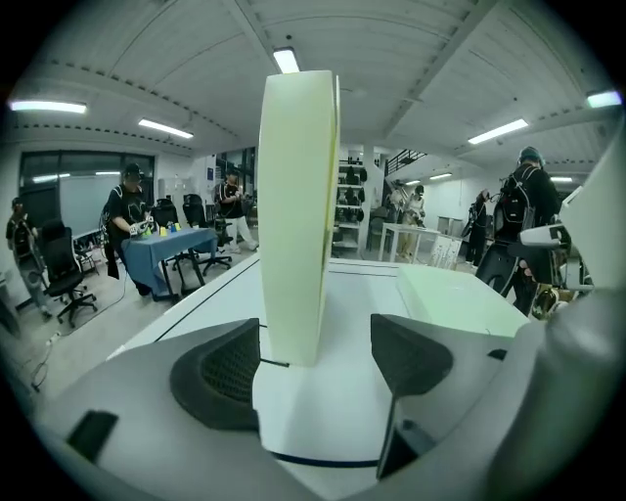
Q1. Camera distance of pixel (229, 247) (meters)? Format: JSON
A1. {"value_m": 2.845}

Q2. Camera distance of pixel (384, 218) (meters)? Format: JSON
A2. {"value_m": 3.539}

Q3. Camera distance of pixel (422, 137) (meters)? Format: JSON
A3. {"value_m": 2.537}

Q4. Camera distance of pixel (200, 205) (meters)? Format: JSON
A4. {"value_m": 1.611}

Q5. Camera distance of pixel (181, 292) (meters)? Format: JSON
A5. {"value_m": 1.350}

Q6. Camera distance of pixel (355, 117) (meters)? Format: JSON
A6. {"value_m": 2.400}

